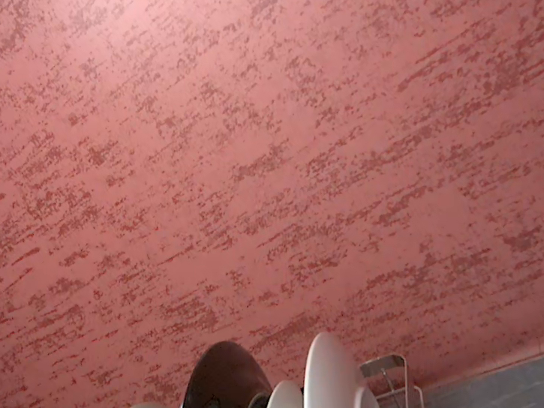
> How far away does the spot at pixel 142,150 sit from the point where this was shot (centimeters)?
About 62.8cm.
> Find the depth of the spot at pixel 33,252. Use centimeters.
Roughly 71.5cm from the viewpoint.
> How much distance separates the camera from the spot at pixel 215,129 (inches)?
Close to 23.7in.
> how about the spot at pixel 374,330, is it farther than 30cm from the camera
yes
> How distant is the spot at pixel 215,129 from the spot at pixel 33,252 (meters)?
Approximately 0.342m.
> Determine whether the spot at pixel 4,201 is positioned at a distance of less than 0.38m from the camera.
no
